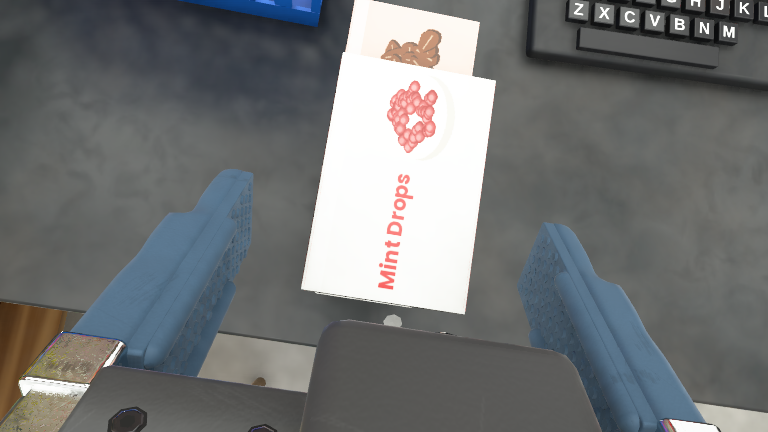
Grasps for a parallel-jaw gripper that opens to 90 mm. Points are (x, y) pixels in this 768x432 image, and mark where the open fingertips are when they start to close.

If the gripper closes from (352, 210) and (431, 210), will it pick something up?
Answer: No

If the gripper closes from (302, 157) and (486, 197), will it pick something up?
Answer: Yes

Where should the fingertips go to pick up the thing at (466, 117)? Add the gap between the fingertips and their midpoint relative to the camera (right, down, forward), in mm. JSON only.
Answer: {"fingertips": [[298, 177], [486, 209]], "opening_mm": 83, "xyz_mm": [4, -10, 201]}

